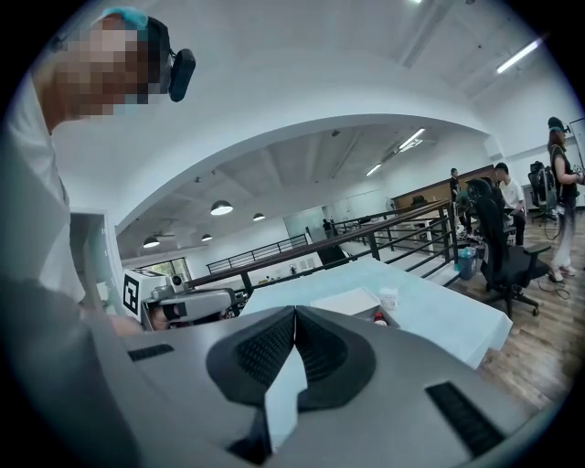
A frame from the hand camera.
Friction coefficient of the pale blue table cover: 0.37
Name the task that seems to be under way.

Handling items at a covered table

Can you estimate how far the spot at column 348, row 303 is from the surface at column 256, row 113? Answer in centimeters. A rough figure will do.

176 cm.

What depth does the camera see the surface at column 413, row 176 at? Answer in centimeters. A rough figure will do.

434 cm.

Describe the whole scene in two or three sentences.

A gripper with dark, textured jaws is in the foreground, facing a table with a pale blue cover that holds a white tray and a few small items. A person wearing a headset stands close by on the left, with another gripper device near them. Behind the table are metal railings, and on the right there are office chairs and several other people in a bright, white-walled room with a wooden floor.

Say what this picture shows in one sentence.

It shows a wide-angle view over a gripper's dark jaws towards a pale blue table in a large white room, with a person in a headset on the left and other people on the right.

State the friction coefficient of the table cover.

0.37

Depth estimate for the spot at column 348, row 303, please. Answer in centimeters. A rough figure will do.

46 cm.

